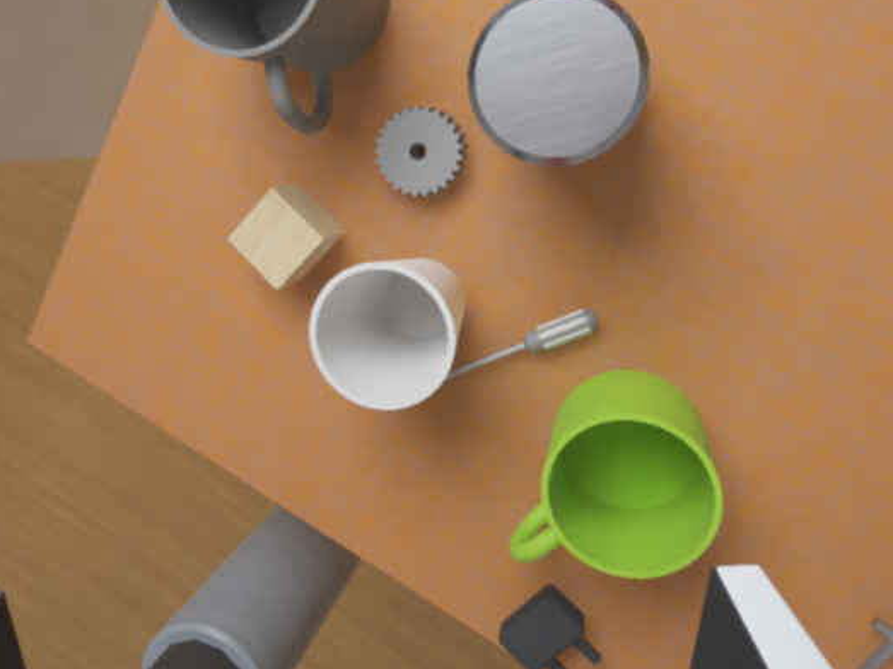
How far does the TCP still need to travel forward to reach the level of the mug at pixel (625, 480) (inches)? 11.0
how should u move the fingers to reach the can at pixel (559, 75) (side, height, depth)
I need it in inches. right 3.5, up 0.7, forward 10.2
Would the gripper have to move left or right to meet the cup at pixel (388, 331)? right
